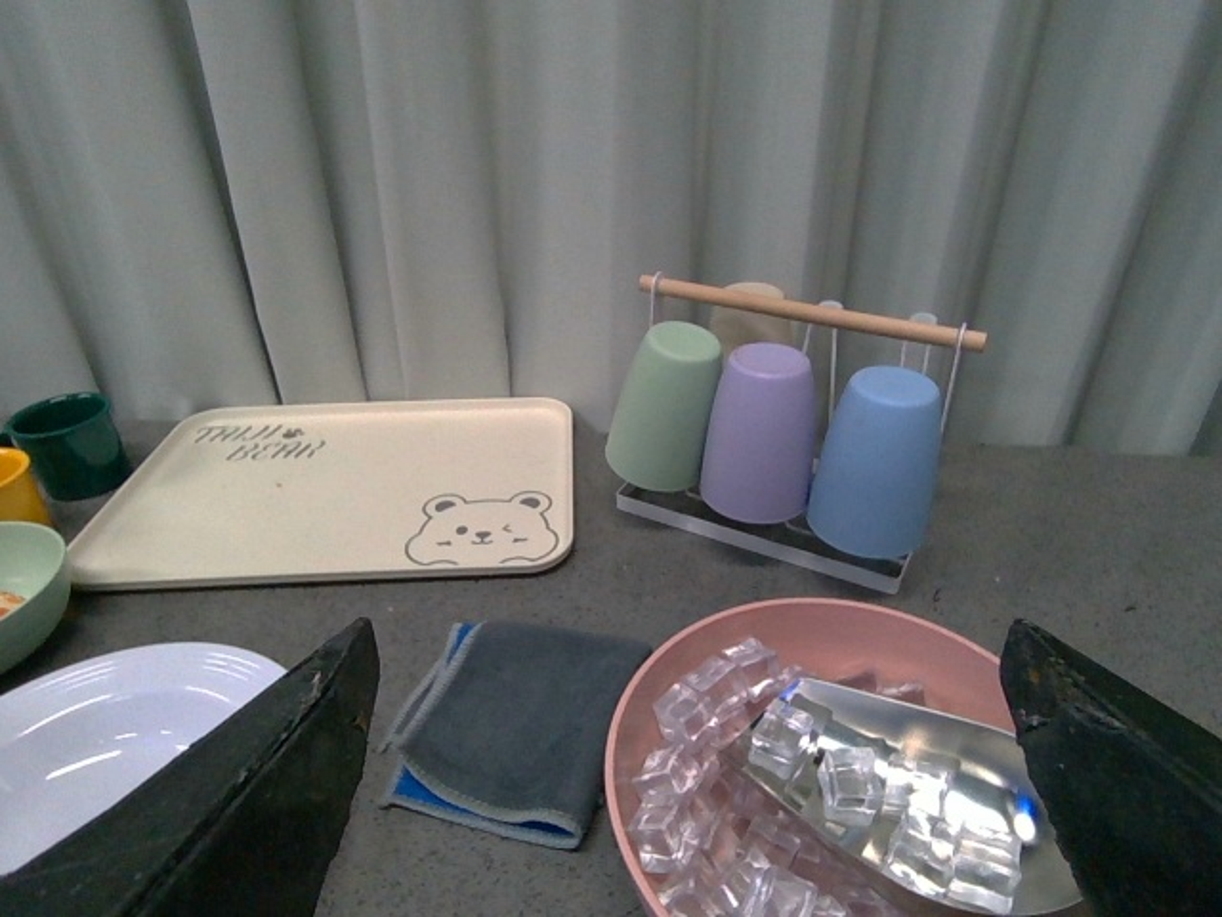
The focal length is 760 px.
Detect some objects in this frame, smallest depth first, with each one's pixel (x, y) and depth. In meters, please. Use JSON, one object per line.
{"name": "clear ice cube", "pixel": [919, 854], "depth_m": 0.281}
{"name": "clear ice cube", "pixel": [852, 788], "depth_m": 0.304}
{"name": "clear ice cube", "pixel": [781, 736], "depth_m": 0.322}
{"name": "clear ice cube", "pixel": [669, 768], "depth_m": 0.340}
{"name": "clear ice cube", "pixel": [684, 715], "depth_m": 0.360}
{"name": "clear ice cube", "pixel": [758, 665], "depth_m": 0.377}
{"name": "pink bowl", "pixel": [829, 639], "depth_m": 0.391}
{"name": "dark gray cloth", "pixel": [506, 732], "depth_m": 0.411}
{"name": "white plate", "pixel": [75, 740], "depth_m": 0.412}
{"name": "plastic cup", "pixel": [873, 486], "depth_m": 0.466}
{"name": "plastic cup", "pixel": [760, 444], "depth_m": 0.492}
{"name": "green bowl", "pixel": [33, 556], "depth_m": 0.516}
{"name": "plastic cup", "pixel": [657, 432], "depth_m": 0.534}
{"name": "cup drying rack", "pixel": [793, 541], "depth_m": 0.560}
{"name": "yellow mug", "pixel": [21, 499], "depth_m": 0.562}
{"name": "dark green mug", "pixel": [73, 444], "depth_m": 0.625}
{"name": "gray curtain", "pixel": [205, 203], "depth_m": 0.645}
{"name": "beige bear tray", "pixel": [407, 490], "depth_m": 0.648}

